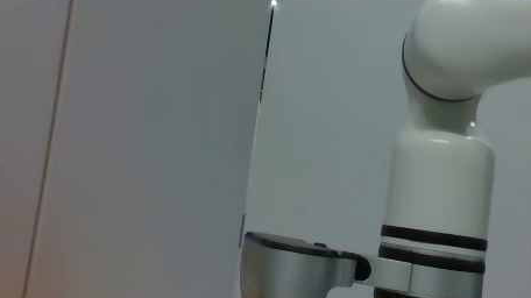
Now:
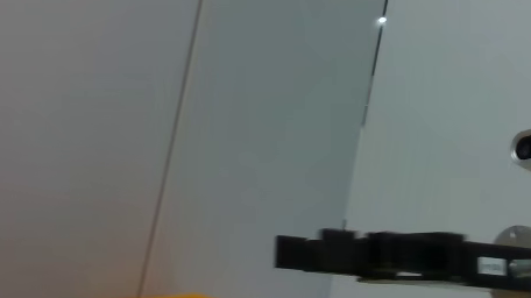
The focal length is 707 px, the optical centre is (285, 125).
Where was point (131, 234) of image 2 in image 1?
[7, 253]
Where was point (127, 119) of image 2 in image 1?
out of view
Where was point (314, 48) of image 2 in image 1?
[203, 38]
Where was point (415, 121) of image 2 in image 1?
[309, 108]
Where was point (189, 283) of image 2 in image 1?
[78, 297]
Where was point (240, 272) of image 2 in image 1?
[135, 279]
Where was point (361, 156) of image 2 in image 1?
[258, 146]
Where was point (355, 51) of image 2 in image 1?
[246, 39]
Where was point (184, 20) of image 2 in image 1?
[55, 16]
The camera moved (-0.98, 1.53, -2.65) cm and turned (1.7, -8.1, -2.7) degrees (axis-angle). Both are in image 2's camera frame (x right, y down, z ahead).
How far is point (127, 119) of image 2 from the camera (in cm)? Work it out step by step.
In image 1: out of view, so can't triangulate
Depth: about 58.5 cm
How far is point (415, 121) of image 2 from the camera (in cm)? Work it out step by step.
In image 1: (309, 108)
Lens distortion: small
With the camera's turn undone = (309, 108) rotated by (-1.7, 8.1, 2.7) degrees = (410, 132)
Parallax in y = 132 - 121 = 11 px
Pixels from centre = 132 - 125 = 7 px
Depth = (focal length * move down - pixels from centre * move ahead) / parallax = (707 * 1.53 - 7 * (-2.65)) / 11 = (1081.71 - (-18.55)) / 11 = 1100.26 / 11 = 100.0 cm
